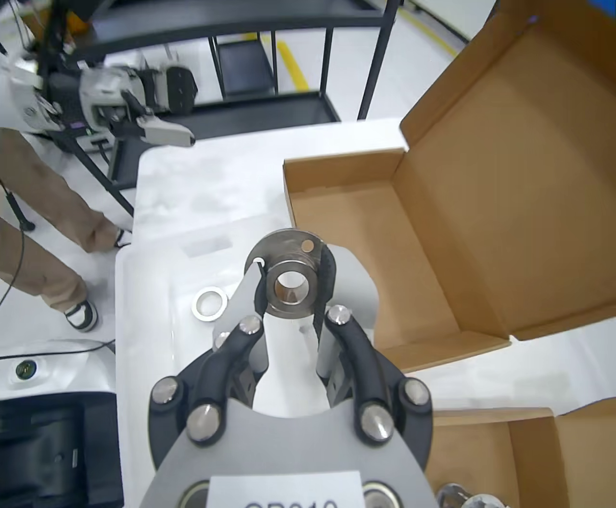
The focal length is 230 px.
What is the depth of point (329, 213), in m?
0.388
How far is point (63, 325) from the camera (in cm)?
82.7
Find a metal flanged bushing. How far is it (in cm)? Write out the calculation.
Position in the image: (289, 254)
Edge pixels: (276, 316), (288, 229)
Apparent span = sqrt((288 - 276)^2 + (316 - 229)^2) = 88 px
Real span ≈ 4.9 cm
Distance = focal length * real span / apparent span = 230 * 4.9 / 88 = 12.8 cm
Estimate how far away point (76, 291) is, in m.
0.780
